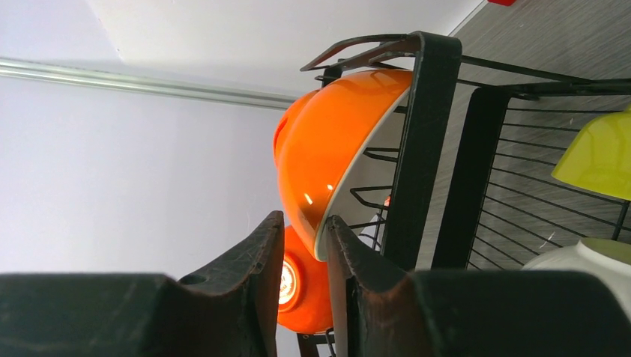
(1) Tell me if the spot at (89, 147) is beyond 50 centimeters from the camera. Reply YES or NO.
Solution: YES
(2) Depth-wise, the spot at (278, 266) or the spot at (369, 75): which comes first?
Solution: the spot at (278, 266)
(3) What's the camera depth reading for the spot at (443, 309)?
Solution: 3.2 centimeters
(4) What depth does the camera see the spot at (473, 219) at?
Solution: 40.7 centimeters
(5) Quick one: depth of the spot at (22, 135)?
Solution: 68.3 centimeters
(6) Estimate, in the real 3D scene, the distance from the spot at (473, 219) to the spot at (369, 75).
Solution: 31.5 centimeters
